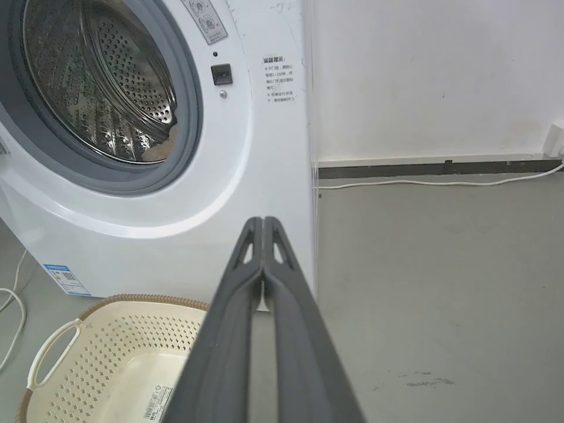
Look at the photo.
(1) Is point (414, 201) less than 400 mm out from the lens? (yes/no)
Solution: no
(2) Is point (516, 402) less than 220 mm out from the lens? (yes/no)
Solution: no
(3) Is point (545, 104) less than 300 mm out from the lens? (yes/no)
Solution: no
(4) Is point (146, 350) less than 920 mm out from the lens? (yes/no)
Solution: yes
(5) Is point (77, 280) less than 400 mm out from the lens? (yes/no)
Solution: no
